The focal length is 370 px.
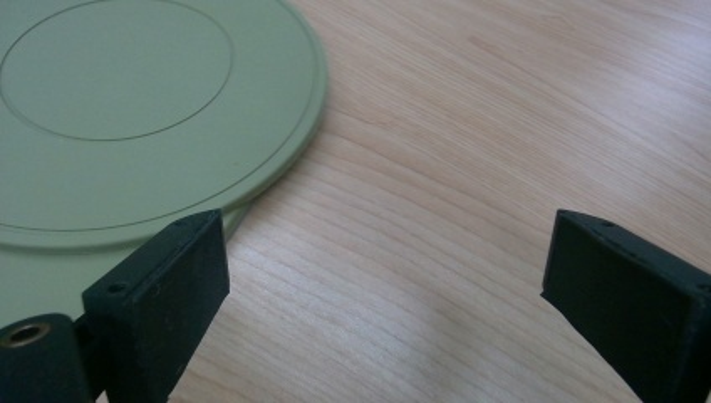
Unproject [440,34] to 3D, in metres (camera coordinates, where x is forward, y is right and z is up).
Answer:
(0.205, 0.048, 0.094)

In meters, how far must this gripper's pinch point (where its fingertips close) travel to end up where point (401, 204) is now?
0.036

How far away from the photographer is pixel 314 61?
166 mm

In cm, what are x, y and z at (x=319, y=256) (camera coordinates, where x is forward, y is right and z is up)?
(13.1, -1.3, -2.0)

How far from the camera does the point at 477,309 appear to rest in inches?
5.08

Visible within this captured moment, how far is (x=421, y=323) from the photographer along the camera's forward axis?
12.4 centimetres

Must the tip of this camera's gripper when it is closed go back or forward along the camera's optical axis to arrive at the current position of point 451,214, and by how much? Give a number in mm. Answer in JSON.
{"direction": "forward", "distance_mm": 35}

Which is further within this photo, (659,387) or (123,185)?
(123,185)

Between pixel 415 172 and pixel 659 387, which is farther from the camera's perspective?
pixel 415 172

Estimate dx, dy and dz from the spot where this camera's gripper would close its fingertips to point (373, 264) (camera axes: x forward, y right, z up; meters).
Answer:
(0.020, -0.002, -0.016)

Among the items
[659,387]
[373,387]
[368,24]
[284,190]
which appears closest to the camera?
[659,387]

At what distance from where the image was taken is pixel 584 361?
125 millimetres

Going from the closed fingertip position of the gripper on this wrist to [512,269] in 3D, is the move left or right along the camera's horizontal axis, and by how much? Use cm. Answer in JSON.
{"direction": "right", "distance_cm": 5.1}

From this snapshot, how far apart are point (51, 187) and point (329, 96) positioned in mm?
111

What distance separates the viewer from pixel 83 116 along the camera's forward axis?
0.133 meters

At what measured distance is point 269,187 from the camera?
0.142 m

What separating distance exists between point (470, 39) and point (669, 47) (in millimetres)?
137

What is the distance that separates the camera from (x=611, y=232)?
0.256 ft

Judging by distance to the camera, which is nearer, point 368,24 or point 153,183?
point 153,183

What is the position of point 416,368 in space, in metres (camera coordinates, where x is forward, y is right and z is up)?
(0.117, 0.020, -0.054)

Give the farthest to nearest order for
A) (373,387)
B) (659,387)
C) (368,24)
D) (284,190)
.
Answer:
1. (368,24)
2. (284,190)
3. (373,387)
4. (659,387)

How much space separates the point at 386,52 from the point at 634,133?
0.441 feet

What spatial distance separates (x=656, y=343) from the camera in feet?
0.212

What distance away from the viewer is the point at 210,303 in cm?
8.3

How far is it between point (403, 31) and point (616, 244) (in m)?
0.167

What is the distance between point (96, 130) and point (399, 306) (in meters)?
0.126
